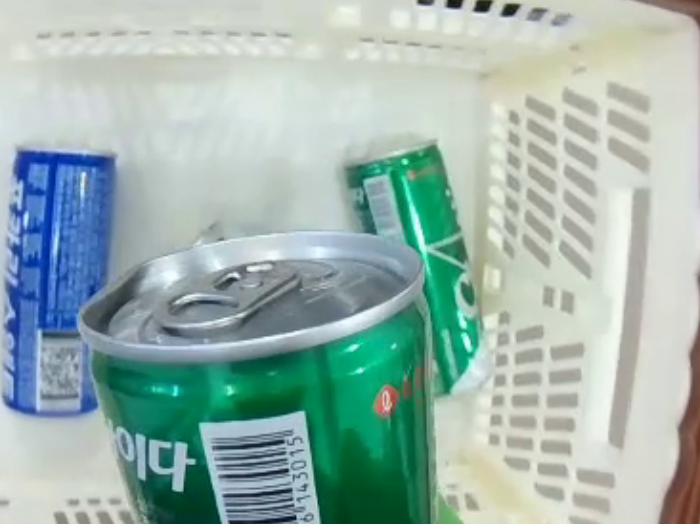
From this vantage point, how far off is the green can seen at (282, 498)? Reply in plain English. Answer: It's 9 centimeters away.
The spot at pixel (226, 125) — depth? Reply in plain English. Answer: 37 centimeters, roughly.
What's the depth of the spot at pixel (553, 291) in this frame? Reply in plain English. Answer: Looks like 33 centimeters.
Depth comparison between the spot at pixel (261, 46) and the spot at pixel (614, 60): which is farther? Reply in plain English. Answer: It's the spot at pixel (261, 46).
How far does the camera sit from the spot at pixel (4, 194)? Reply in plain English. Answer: The spot at pixel (4, 194) sits about 34 centimeters away.
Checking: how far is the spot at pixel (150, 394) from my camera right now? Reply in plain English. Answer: Around 9 centimeters.
